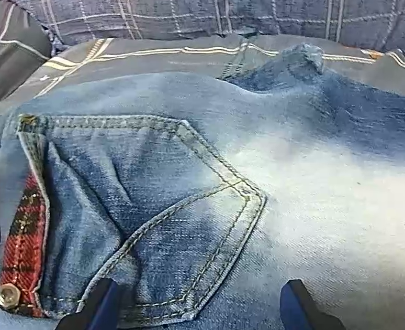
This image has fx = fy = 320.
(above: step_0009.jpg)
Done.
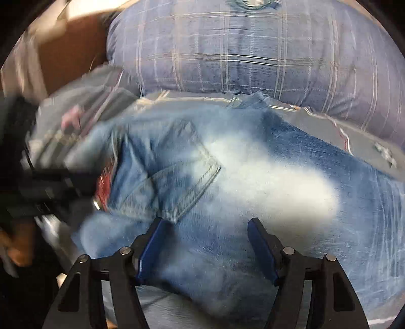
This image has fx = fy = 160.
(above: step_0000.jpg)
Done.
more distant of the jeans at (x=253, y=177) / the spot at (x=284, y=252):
jeans at (x=253, y=177)
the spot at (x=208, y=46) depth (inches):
12
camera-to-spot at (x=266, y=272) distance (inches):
3
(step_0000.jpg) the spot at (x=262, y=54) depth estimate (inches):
11
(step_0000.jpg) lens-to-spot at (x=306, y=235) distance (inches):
4
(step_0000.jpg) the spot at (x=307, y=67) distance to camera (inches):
10
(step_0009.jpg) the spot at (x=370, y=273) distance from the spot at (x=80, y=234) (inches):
5
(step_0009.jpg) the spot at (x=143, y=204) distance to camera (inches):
6
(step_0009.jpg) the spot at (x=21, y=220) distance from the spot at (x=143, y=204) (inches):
2
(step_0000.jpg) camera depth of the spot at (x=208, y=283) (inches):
4
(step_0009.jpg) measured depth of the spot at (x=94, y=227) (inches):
5
